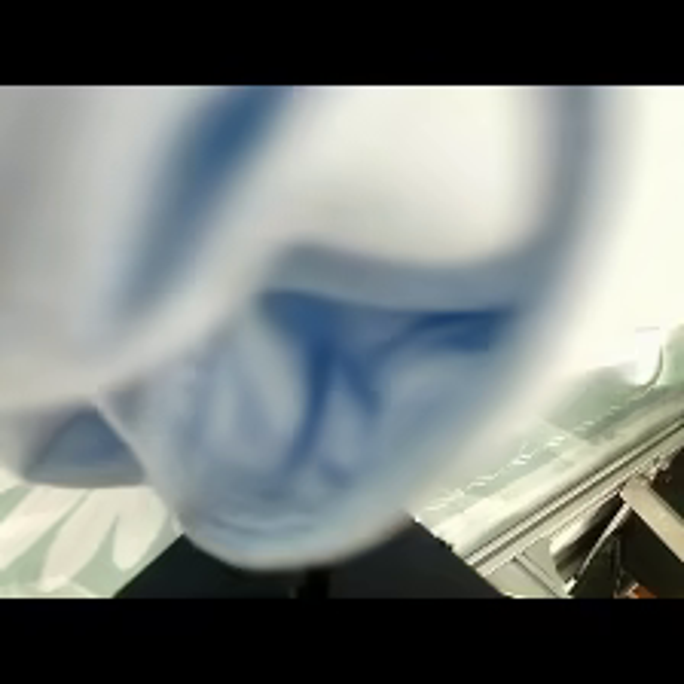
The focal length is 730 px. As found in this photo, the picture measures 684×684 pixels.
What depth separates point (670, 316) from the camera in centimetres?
40.0

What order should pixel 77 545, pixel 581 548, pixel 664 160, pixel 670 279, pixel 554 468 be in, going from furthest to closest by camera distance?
pixel 581 548
pixel 554 468
pixel 670 279
pixel 664 160
pixel 77 545

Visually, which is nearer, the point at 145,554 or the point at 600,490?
the point at 145,554

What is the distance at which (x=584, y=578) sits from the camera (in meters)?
0.616

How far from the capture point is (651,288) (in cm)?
35.2

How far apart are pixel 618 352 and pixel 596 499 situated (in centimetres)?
16.9

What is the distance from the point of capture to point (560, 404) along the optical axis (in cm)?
36.2

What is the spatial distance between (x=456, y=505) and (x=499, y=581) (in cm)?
9.3

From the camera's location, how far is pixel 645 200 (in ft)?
0.934

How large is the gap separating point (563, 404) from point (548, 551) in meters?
0.127

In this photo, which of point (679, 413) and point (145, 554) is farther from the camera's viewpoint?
point (679, 413)

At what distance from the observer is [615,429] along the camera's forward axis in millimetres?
474

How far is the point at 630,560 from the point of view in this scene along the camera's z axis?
1.982 ft

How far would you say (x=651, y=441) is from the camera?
1.836 feet

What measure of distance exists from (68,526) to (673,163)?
0.834 ft

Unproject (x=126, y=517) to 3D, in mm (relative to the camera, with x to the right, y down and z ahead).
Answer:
(-48, 41, 183)

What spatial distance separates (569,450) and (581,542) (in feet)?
0.736

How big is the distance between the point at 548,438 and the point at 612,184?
0.166 metres

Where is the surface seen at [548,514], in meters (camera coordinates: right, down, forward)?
(0.147, 0.103, 0.470)

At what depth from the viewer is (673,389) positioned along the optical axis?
0.519 m

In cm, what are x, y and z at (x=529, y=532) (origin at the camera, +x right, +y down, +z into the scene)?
(12.9, 11.0, 44.8)

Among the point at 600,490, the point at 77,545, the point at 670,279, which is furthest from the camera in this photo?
the point at 600,490

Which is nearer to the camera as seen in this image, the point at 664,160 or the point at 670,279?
the point at 664,160
